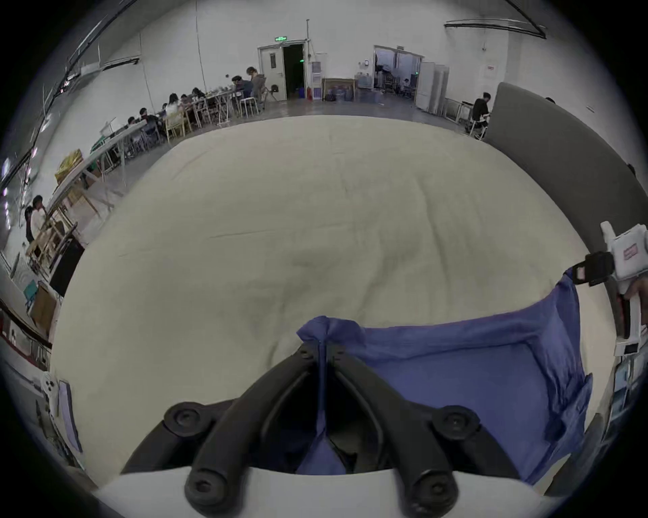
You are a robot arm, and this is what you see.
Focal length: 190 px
Query: Please identify which of the surface at (x=373, y=362) and the surface at (x=286, y=160) is nearest the camera.
Result: the surface at (x=373, y=362)
Query: From the camera's viewpoint, is the surface at (x=302, y=277) closer in than the surface at (x=405, y=101)? Write 1 for yes and 0 for no.
Result: 1
Query: Camera distance of the surface at (x=421, y=302)? No need to be exact.
Result: 21 cm
Query: Camera distance of the surface at (x=487, y=278)? No need to be exact.
Result: 22 cm
Query: Check: the surface at (x=457, y=197) nearer than 60 cm to camera? Write 1 for yes and 0 for no.
Result: 1
